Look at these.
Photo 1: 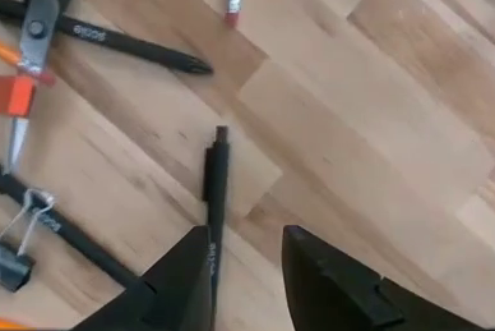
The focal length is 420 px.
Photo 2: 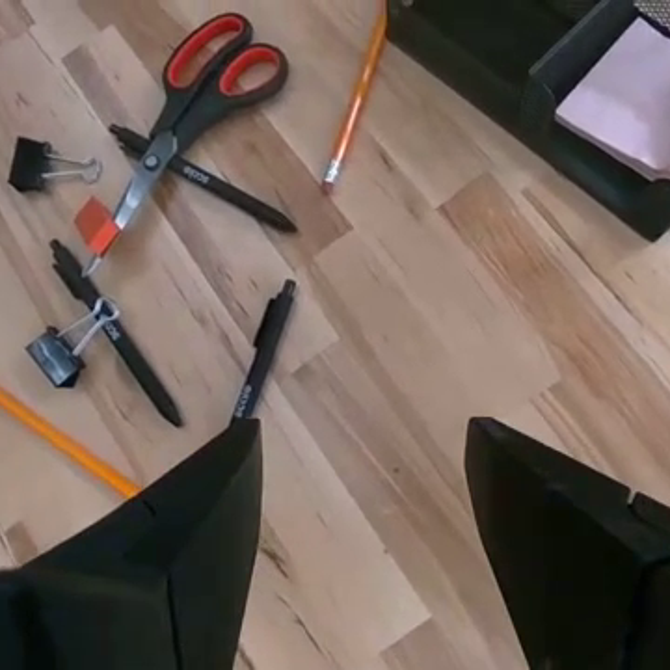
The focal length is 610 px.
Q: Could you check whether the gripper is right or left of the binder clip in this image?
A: Right
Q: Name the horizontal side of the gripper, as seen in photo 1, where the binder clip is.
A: Left
